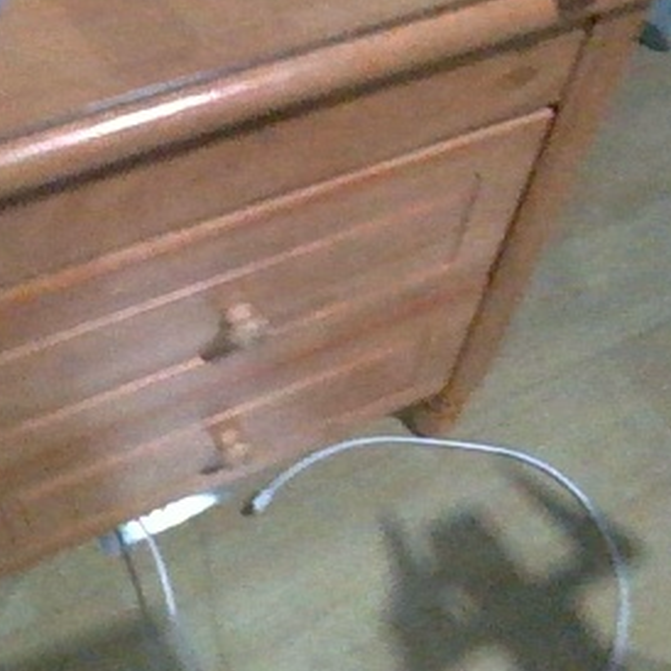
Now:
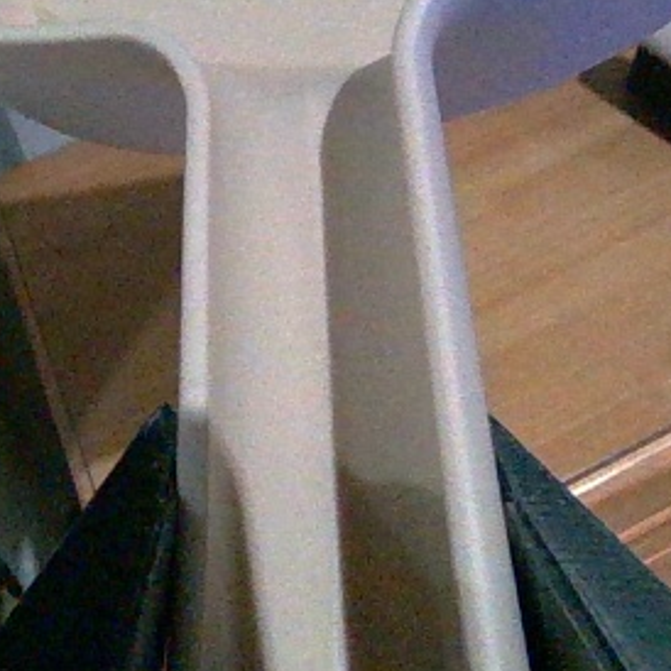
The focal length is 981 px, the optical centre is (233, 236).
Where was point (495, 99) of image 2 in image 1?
moved
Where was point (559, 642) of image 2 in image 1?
on the gripper
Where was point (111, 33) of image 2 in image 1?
moved
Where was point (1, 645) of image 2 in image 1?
on the gripper
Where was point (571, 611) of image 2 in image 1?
on the gripper
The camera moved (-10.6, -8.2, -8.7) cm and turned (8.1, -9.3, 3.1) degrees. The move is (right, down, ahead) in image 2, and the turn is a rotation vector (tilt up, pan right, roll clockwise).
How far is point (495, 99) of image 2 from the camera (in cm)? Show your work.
In image 1: it moved, so can't triangulate
Estimated depth ≈ 13.4 cm
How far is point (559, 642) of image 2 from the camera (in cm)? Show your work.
In image 1: it moves with the camera, so can't triangulate
Estimated depth ≈ 7.2 cm
